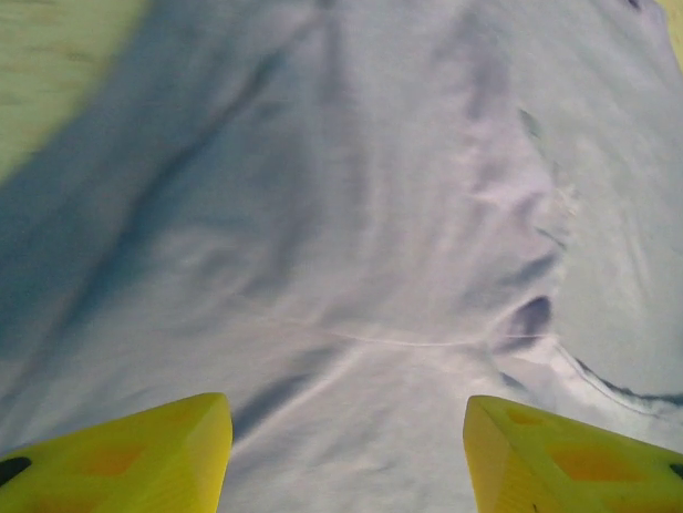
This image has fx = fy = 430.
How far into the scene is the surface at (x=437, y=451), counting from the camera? About 19.4 cm from the camera.
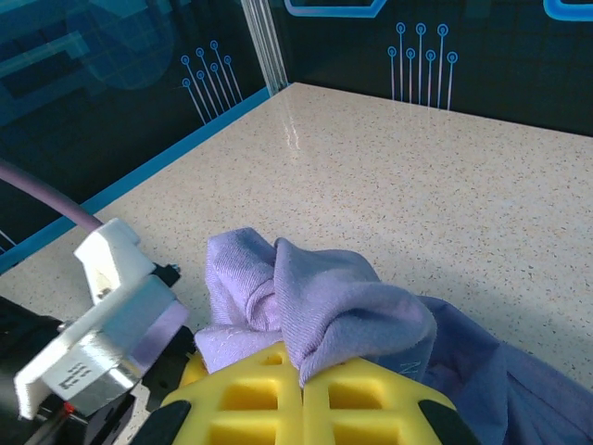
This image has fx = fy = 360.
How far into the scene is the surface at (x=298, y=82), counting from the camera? About 84.4 cm from the camera.
